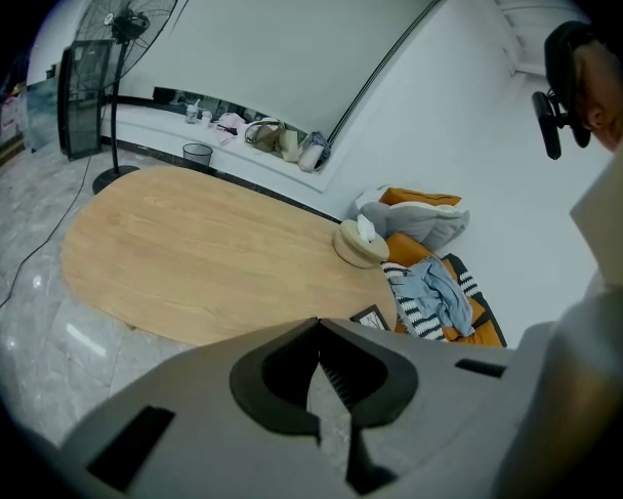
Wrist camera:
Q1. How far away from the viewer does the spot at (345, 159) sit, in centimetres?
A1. 105.8

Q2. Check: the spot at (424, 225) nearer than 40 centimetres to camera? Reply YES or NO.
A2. NO

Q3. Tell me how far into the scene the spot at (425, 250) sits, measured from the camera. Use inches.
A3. 33.4

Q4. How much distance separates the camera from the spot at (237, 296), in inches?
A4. 10.5

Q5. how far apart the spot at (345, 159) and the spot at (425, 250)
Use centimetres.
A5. 86.4

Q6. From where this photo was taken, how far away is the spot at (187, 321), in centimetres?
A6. 19.5

